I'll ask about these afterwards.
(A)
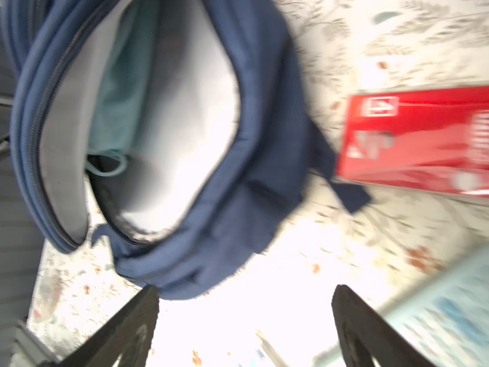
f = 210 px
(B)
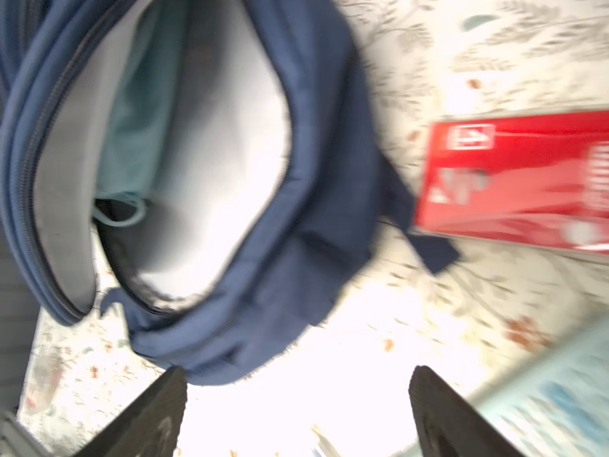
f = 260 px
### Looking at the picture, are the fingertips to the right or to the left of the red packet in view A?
left

